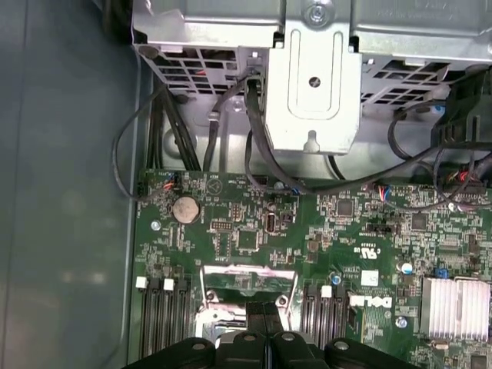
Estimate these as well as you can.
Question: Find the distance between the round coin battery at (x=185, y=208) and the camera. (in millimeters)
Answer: 232 mm

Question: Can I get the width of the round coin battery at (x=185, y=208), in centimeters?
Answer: 2.1 cm

